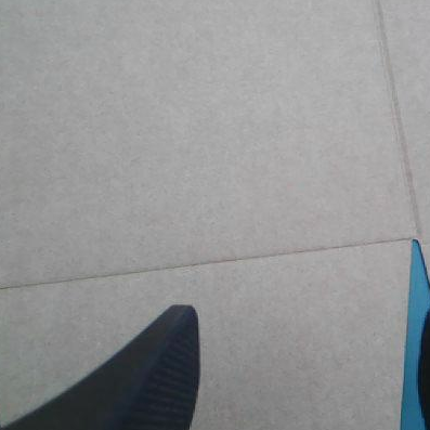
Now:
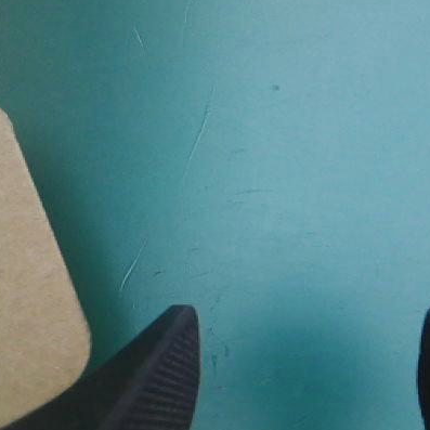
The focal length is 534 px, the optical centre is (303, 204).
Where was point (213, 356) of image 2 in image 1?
[222, 347]
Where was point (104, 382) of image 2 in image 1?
on the gripper
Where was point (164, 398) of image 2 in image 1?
on the gripper
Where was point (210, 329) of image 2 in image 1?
[218, 318]
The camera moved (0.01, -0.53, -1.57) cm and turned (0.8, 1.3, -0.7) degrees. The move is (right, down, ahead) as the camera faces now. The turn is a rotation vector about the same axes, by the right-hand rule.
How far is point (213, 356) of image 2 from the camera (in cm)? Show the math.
In image 1: (222, 347)
Lens distortion: small
Corrected for the turn = (222, 347) rotated by (-0.8, -1.3, 0.7) degrees = (207, 354)
Shift in x = 207 - 213 = -6 px, too small to triangulate
Depth ≈ 23.3 cm
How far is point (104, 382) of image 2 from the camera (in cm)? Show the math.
In image 1: it moves with the camera, so can't triangulate
Depth ≈ 8.5 cm
